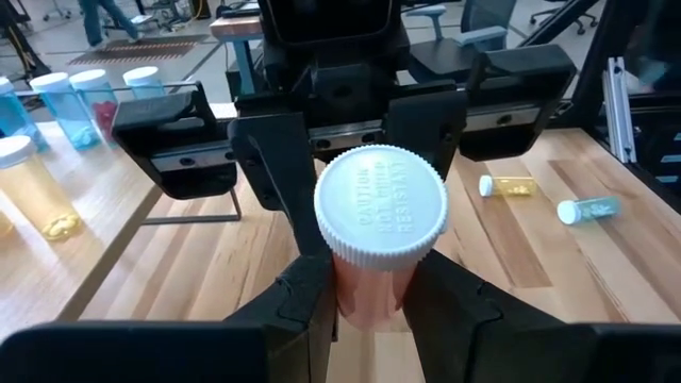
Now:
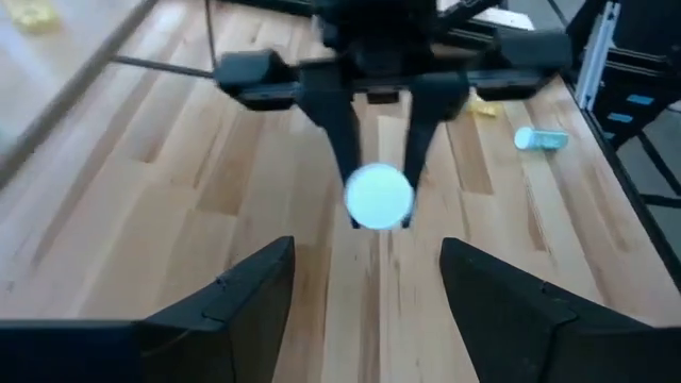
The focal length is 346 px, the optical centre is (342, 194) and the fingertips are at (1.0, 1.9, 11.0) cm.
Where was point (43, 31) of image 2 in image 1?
[68, 236]
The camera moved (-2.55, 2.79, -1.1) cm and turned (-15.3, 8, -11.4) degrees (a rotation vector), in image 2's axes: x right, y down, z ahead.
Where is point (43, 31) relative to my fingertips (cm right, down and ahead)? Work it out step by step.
In image 1: (68, 236)
Lens distortion: small
Without the rotation = (68, 236) rotated by (15.3, -8, 11.4) degrees = (-24, 73)
Shift in x = -24 − 43 = -67 px
Pixels from centre = -24 − 342 = -366 px
Depth = (focal length × move right − pixels from centre × move ahead) / shift = (346 × (-2.55) − (-366) × (-1.1)) / (-67) = (-882.3 − 402.6) / (-67) = -1284.9 / (-67) = 19.2 cm
Right of the camera ≈ -16.9 cm
Down from the camera ≈ -9.1 cm
Offset = (right, down, depth) − fingertips = (-16.9, -9.1, 19.2) − (1.0, 1.9, 11.0) = (-17.9, -11.0, 8.2) cm
Between the fingers? no
